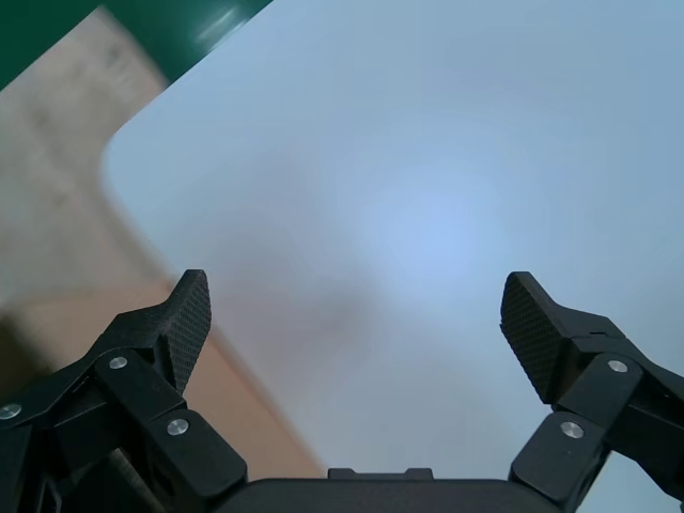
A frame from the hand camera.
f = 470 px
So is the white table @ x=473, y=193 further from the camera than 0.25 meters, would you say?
Yes.
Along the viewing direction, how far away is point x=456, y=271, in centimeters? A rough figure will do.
Approximately 36 centimeters.
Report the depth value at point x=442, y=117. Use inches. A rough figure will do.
Approximately 14 inches.
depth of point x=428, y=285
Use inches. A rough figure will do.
Approximately 14 inches.
